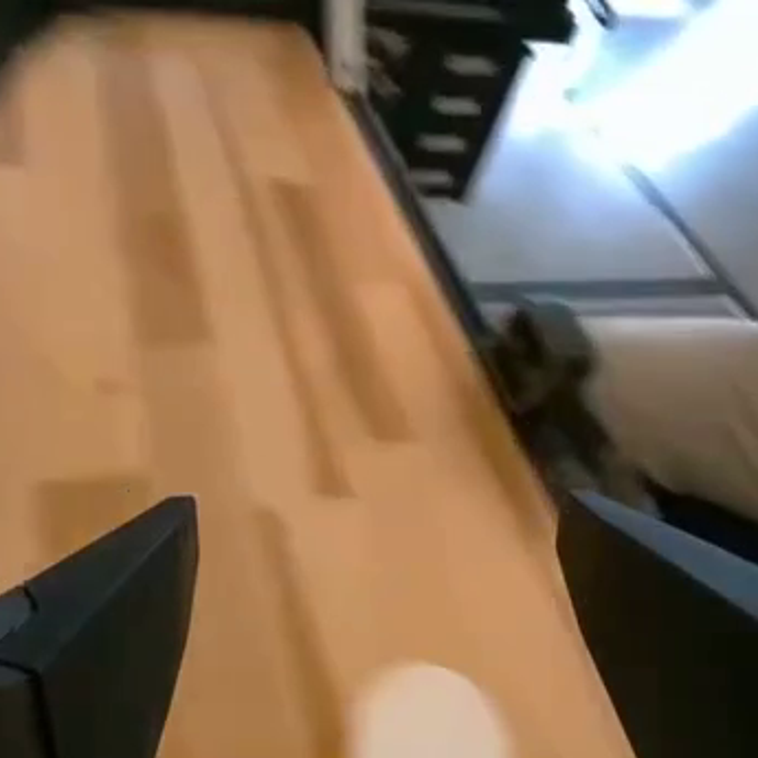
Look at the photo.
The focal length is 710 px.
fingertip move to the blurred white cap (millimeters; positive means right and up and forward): +32, -152, +117
